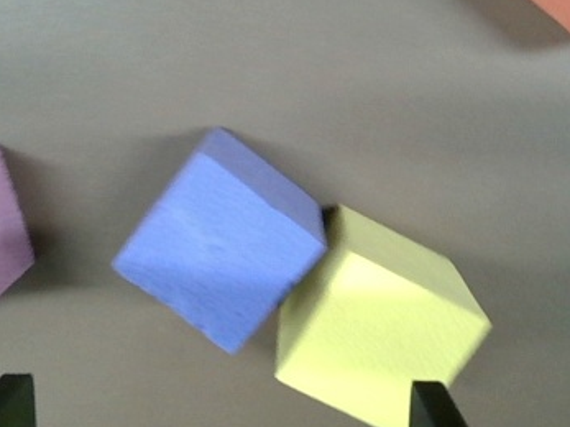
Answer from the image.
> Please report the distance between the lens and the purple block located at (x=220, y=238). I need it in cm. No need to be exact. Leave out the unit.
24
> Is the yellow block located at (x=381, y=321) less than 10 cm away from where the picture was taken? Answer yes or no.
No
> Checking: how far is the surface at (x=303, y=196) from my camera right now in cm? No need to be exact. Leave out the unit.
28
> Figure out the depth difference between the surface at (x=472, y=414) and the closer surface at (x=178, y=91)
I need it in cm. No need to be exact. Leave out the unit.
5
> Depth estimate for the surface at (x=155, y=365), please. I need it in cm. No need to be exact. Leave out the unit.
32
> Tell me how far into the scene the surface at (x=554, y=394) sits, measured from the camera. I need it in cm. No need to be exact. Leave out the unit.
32
